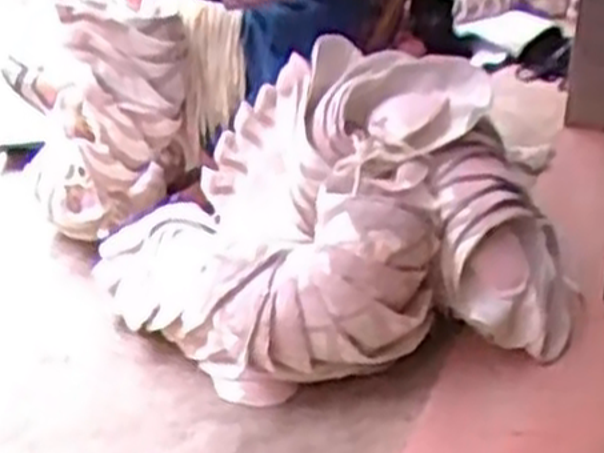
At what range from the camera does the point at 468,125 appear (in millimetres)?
1522

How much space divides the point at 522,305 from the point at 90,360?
0.671 meters

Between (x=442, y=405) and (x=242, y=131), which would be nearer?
(x=442, y=405)

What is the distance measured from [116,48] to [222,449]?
688 mm

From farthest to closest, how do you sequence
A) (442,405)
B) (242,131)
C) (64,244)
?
(64,244) → (242,131) → (442,405)

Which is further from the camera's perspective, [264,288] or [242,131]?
[242,131]

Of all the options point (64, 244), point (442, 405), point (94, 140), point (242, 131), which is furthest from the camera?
point (64, 244)

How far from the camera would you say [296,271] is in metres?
1.379

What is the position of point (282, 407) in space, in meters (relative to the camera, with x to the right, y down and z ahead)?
(-0.028, 0.257, 1.437)

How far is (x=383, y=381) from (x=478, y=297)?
18.2cm

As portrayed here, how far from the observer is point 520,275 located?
4.763 ft

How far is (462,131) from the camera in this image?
1513 millimetres

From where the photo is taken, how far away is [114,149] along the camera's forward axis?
1.698 m

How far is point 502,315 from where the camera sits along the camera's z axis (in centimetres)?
145.2

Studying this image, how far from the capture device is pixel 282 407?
1.437 m

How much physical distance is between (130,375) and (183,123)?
531mm

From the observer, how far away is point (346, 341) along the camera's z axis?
4.486 feet

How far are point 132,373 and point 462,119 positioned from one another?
628 millimetres

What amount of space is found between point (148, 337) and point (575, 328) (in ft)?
2.135

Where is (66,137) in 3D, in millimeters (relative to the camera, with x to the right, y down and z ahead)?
(-397, -149, 1707)

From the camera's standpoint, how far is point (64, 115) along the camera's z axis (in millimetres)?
1703

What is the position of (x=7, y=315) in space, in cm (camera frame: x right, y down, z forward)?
(-51.8, 15.6, 178.1)

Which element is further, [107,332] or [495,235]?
[107,332]
